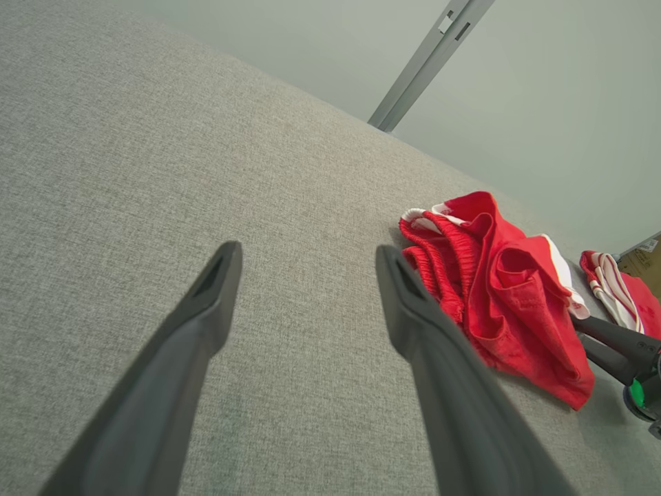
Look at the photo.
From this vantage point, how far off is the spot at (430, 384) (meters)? It's roughly 0.075 m from the lens.
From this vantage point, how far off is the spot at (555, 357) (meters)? It's roughly 0.255 m from the lens.
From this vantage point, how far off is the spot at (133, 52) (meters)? It's roughly 0.262 m from the lens.
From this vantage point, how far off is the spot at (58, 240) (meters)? It's roughly 0.151 m from the lens.
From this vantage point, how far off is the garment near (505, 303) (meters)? It's roughly 0.244 m from the lens.
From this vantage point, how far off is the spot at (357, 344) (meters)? It's roughly 0.211 m from the lens.
